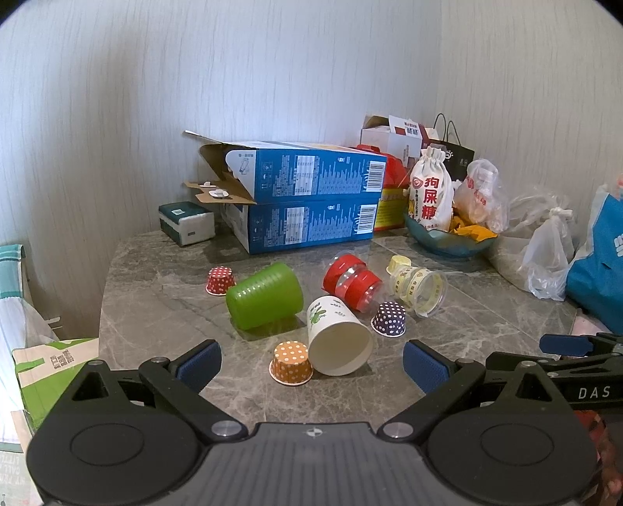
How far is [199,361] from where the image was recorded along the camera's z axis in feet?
0.368

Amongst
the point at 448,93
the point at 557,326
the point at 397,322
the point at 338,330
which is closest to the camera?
the point at 338,330

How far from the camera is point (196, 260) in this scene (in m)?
0.514

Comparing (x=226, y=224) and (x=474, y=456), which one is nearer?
(x=474, y=456)

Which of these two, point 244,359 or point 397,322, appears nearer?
point 244,359

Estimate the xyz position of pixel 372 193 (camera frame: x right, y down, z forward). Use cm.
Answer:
(13.6, -18.4, 62.1)

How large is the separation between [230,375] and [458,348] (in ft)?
0.967

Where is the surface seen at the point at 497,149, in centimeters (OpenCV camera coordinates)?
(65.3, -44.5, 79.5)

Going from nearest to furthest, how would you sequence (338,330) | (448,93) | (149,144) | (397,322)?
(338,330) → (397,322) → (149,144) → (448,93)

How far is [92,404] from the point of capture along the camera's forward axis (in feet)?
0.184

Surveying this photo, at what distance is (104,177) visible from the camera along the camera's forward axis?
1.697ft

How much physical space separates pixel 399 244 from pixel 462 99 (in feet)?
2.347

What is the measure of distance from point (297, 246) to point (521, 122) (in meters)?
0.870

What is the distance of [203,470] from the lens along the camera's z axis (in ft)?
0.145

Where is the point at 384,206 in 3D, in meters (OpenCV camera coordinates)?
(0.183, -0.175, 0.703)

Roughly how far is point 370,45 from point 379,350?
2.943 ft

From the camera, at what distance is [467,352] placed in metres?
0.345

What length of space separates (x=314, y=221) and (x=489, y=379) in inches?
20.48

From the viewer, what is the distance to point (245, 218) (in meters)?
0.525

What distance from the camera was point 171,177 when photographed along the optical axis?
24.19 inches

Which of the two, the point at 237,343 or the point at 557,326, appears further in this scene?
the point at 557,326

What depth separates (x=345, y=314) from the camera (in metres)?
0.299

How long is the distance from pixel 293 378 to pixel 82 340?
417 mm
